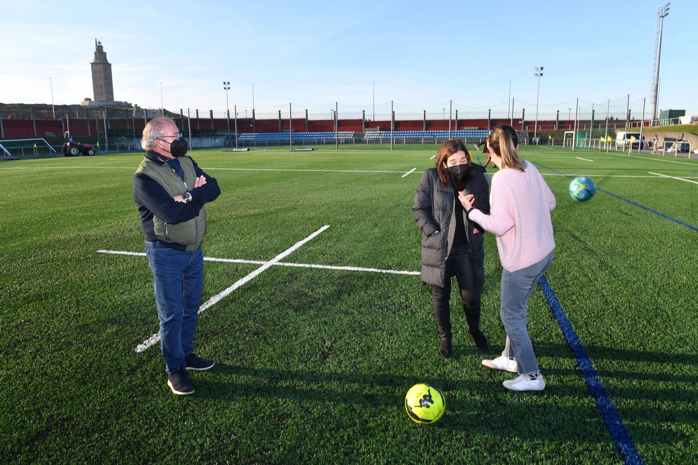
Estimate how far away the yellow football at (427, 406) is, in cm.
312.7
